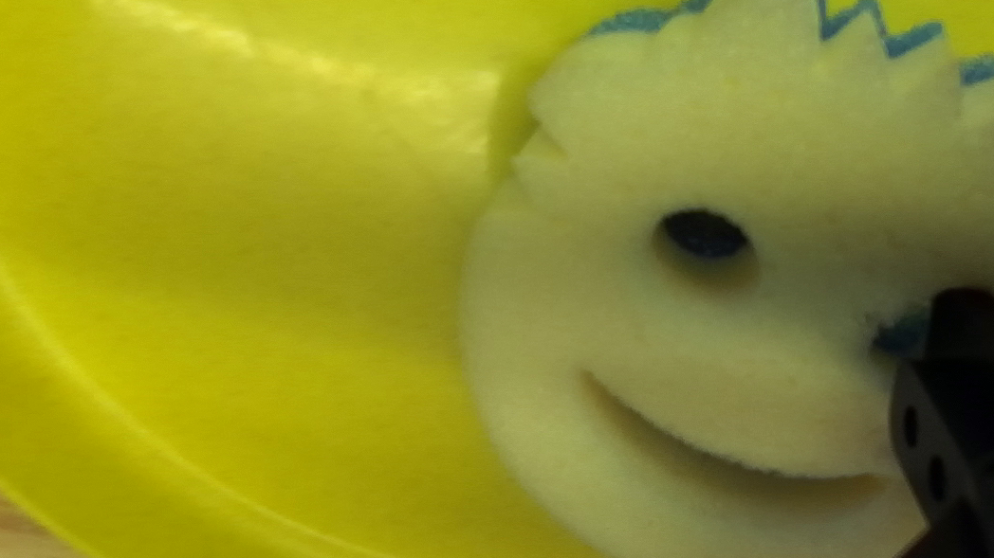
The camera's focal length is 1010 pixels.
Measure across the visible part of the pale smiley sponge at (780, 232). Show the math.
Actual size: about 10.1 cm
Edges: (571, 529), (929, 22)
Size in pixels = sqrt((929 - 571)^2 + (529 - 22)^2) = 621 px
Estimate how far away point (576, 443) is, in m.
0.174
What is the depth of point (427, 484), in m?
0.229
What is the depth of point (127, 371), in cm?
21.1
